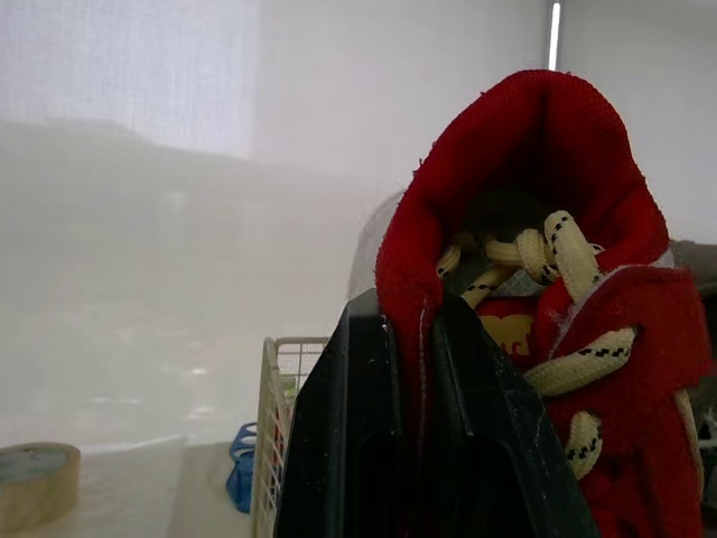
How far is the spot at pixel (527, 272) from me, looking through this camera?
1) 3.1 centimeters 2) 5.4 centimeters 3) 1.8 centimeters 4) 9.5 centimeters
4)
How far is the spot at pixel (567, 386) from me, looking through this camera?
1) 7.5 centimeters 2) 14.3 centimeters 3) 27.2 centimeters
1)
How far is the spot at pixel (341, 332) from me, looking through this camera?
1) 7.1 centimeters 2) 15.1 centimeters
1)
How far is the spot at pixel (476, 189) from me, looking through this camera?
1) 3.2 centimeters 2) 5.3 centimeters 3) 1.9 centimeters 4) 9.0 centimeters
4)
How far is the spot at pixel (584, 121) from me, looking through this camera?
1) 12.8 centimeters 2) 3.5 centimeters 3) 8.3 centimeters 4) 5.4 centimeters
3)
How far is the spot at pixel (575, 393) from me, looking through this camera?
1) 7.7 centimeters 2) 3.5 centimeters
1)
